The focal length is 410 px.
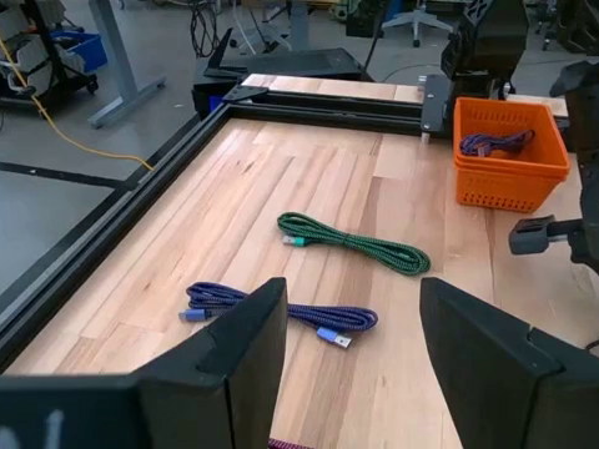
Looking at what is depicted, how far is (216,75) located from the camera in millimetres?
1269

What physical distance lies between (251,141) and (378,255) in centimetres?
29.4

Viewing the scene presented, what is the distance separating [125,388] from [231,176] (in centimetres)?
51.1

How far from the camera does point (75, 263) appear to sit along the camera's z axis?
40.7cm

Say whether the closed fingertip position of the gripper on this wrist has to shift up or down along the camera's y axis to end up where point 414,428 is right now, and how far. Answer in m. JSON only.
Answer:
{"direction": "down", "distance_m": 0.126}

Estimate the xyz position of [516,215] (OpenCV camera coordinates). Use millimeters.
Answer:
(248, -11, 449)

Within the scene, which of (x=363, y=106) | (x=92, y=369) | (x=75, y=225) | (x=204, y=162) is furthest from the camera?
(x=75, y=225)

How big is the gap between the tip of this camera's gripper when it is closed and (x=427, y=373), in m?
0.242

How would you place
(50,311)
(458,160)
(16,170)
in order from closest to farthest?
(50,311), (458,160), (16,170)

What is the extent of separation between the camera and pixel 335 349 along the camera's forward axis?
0.334 m

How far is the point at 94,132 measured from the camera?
2646 mm

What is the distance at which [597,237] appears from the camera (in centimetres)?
28.9

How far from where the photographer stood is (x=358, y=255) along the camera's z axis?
41.5 cm

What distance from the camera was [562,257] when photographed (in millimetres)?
396

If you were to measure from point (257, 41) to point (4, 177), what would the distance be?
81.62 inches

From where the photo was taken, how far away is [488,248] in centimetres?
41.1

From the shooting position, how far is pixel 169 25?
4.344 meters

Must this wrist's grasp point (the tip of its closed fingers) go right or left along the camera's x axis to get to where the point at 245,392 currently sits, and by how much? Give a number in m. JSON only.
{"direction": "left", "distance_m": 0.025}

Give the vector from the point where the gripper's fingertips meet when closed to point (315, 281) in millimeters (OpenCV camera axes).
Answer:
(0, 35, 283)

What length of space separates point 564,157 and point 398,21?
3750 mm

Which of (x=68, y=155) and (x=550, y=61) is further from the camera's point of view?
(x=550, y=61)

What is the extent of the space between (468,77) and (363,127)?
16.0cm

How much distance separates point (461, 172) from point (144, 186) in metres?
0.369

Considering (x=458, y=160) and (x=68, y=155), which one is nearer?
(x=458, y=160)

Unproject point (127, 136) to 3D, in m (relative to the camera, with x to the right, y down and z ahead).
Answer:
(-1.071, -0.552, 2.588)

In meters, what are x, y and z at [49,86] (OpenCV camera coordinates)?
(-1.704, -0.942, 2.837)
